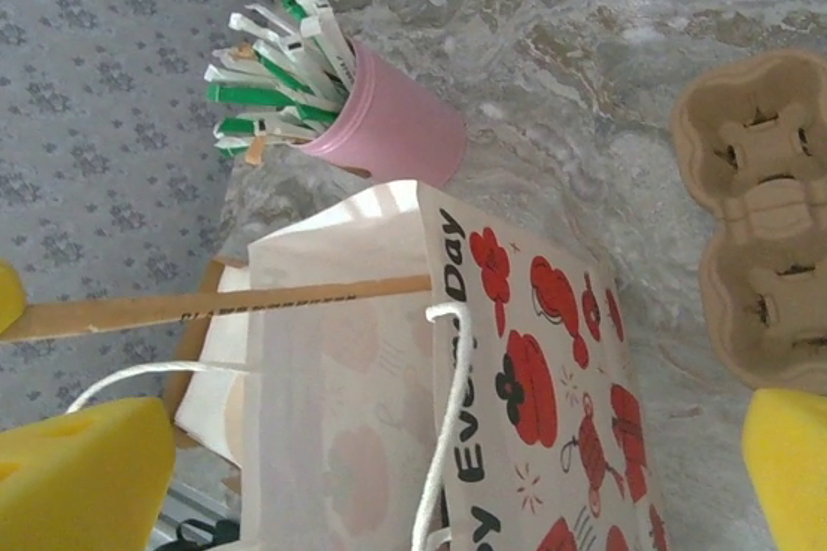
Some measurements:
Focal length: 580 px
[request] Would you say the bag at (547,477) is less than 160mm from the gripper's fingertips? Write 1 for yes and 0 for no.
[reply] 0
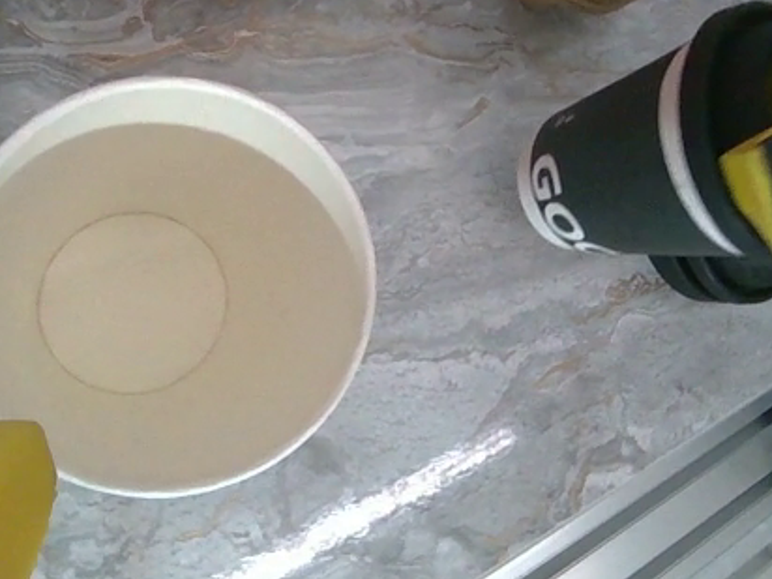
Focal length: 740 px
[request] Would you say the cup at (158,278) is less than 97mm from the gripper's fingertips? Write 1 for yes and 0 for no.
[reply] 0
